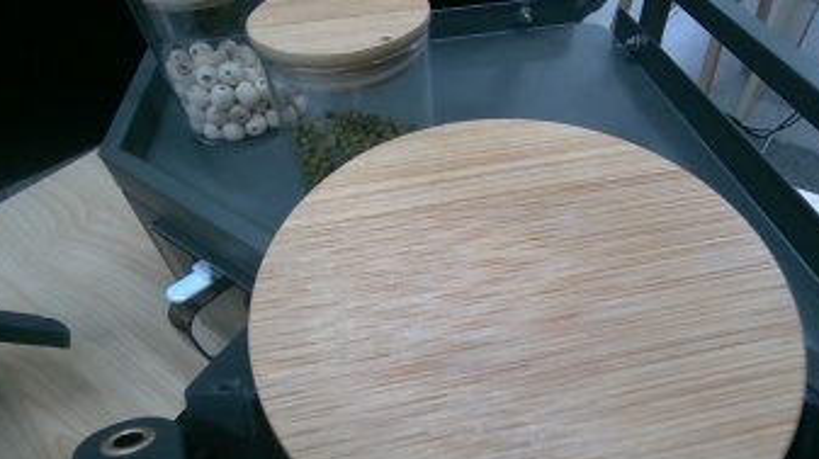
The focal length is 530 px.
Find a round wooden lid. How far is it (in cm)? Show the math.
Location: (307, 32)
Edges: (249, 34), (421, 34)
Span in pixels = 421 - 249 = 172 px
True span ≈ 5.9 cm
Distance = focal length × true span / span in pixels = 530 × 5.9 / 172 = 18.2 cm
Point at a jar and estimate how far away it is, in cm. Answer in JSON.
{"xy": [341, 47], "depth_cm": 17.0}
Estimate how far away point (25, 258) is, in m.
0.412
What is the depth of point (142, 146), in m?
0.268
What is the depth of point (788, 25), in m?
1.408
